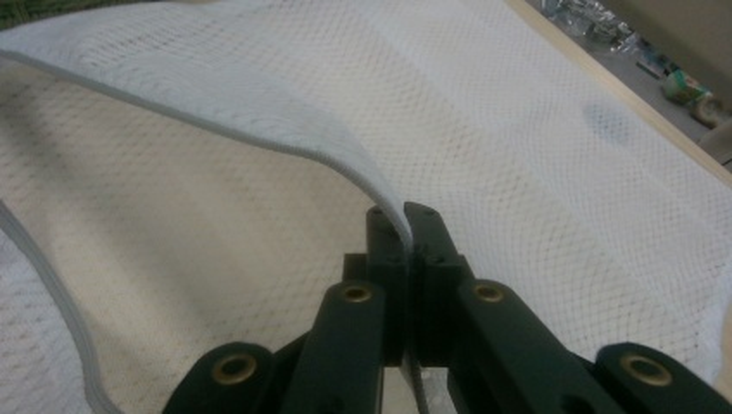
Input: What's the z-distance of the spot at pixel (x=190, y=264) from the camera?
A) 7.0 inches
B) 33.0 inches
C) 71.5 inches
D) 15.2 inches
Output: A
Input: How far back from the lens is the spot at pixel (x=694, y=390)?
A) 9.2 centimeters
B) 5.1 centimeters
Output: B
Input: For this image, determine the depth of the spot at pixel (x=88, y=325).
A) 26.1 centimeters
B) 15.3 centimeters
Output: B
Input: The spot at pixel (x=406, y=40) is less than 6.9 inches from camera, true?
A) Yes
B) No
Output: B
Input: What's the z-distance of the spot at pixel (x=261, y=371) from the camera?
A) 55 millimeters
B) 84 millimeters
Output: A
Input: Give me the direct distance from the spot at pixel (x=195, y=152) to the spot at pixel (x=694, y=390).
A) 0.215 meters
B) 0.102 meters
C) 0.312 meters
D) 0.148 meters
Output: A
